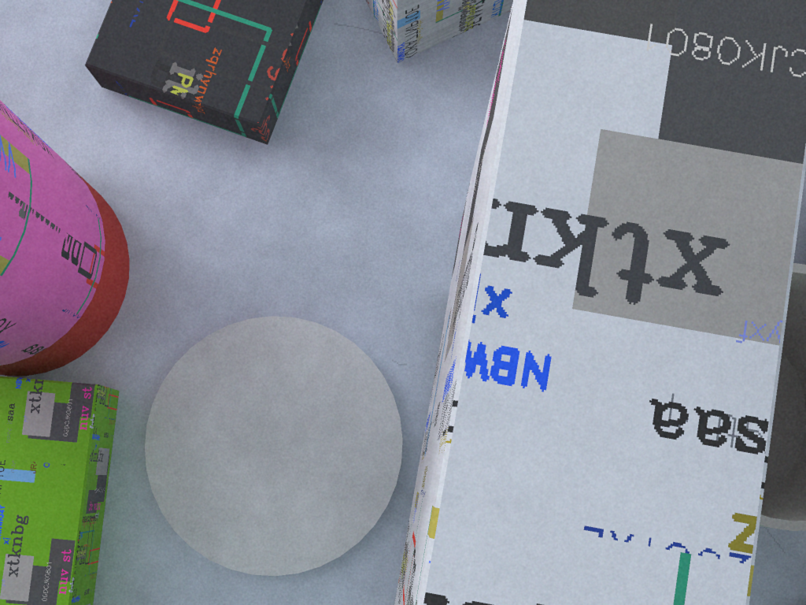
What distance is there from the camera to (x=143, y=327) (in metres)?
0.465

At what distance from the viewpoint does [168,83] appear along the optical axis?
0.452 m

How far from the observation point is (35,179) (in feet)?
1.143

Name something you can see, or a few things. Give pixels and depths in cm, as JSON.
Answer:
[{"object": "coaster", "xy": [273, 446], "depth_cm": 45.4}]

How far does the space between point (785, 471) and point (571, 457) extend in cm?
29.4

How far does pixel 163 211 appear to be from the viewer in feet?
1.550

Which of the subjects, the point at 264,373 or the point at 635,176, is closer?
the point at 635,176

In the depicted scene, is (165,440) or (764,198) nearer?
(764,198)

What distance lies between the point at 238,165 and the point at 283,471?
5.04 inches

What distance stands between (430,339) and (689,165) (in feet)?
0.896

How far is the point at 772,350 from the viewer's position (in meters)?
0.192

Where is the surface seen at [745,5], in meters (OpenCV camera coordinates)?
(0.060, -0.052, 0.201)

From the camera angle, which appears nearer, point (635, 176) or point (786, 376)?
point (635, 176)

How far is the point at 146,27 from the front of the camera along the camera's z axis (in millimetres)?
456

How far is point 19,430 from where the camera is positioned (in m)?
0.426

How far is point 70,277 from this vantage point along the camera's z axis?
0.395 metres

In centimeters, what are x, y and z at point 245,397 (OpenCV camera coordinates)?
(-6.3, 3.8, 45.7)

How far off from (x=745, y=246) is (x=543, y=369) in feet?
0.134
